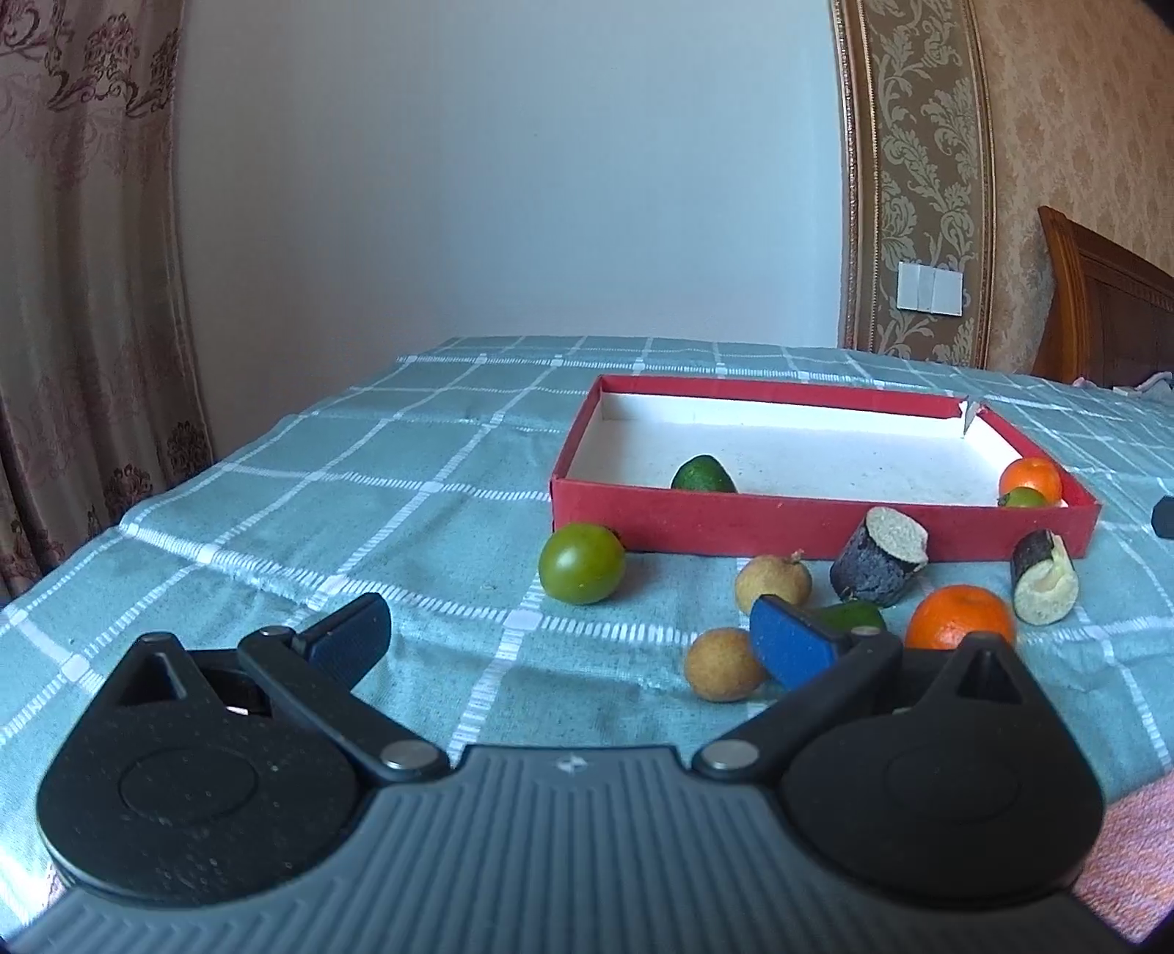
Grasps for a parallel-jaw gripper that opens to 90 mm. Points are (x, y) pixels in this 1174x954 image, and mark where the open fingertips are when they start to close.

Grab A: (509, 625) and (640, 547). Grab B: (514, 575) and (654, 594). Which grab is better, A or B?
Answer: B

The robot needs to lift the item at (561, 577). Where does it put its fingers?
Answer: [[501, 564], [670, 602]]

